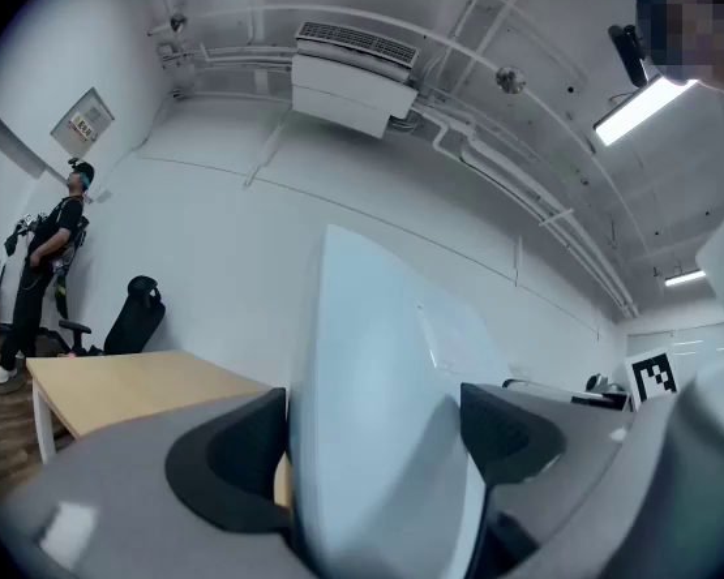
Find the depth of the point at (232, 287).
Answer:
The depth is 125 centimeters.
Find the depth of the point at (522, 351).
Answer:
The depth is 163 centimeters.
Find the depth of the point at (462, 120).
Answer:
The depth is 127 centimeters.
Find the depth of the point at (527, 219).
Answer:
The depth is 207 centimeters.
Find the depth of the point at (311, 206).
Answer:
The depth is 148 centimeters.
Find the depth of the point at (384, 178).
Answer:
The depth is 168 centimeters.
